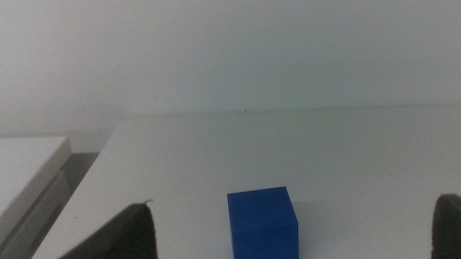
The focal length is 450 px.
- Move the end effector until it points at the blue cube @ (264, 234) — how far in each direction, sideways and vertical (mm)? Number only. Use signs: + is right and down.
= (-14, +125)
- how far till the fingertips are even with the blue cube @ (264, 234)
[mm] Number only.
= 176
